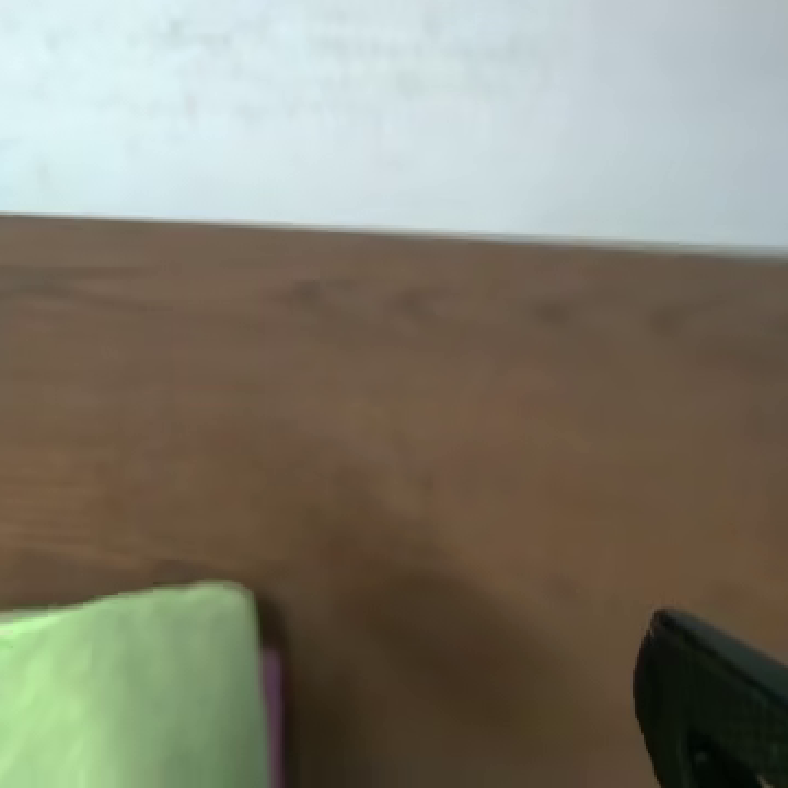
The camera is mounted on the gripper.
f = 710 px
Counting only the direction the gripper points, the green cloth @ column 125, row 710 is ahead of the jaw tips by 0.11m.
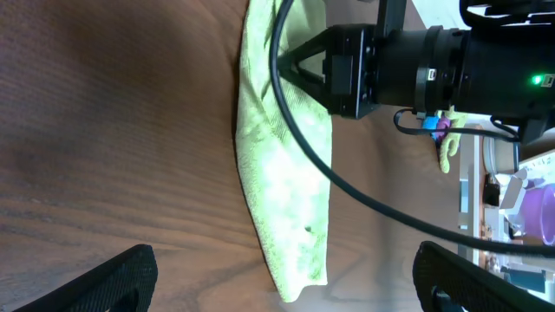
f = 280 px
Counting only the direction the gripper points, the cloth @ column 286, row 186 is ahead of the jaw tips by 0.16m.
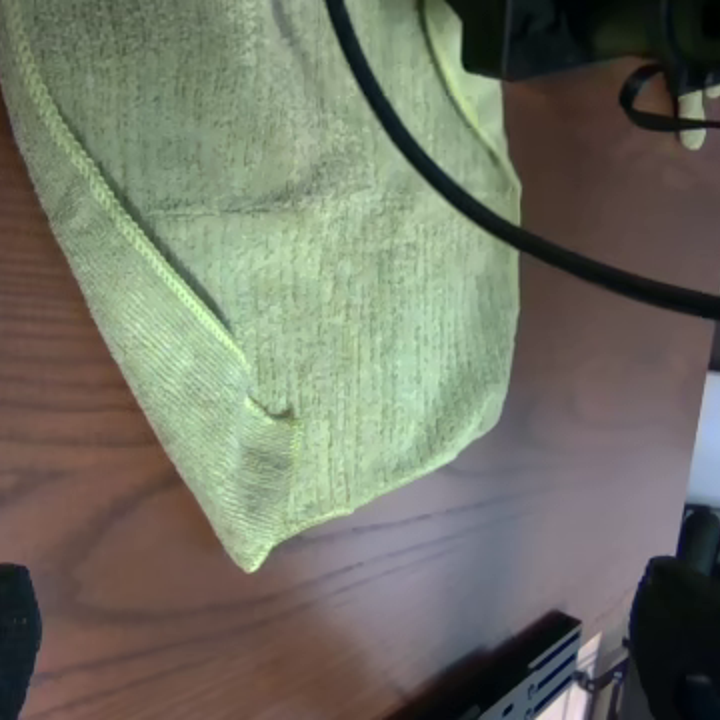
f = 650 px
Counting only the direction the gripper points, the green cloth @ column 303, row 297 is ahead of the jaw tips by 0.20m.
